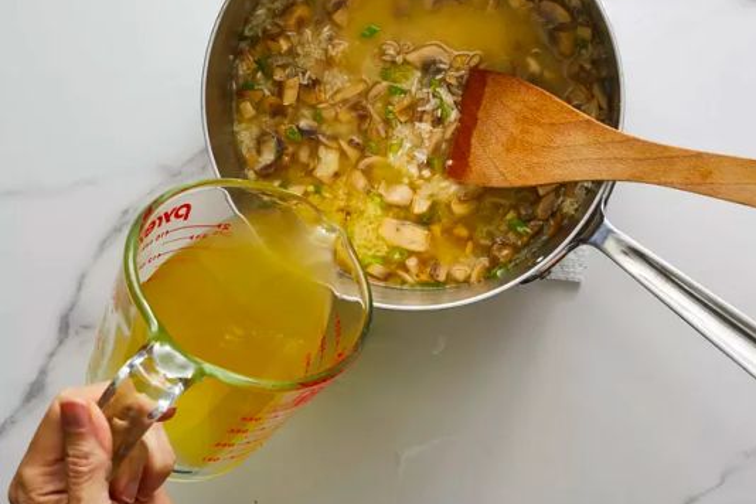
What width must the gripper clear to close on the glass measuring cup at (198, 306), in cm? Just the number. 11.1
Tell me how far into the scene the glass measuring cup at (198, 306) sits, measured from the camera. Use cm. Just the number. 75.4
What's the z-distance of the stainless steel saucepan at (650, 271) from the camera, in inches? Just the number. 30.0
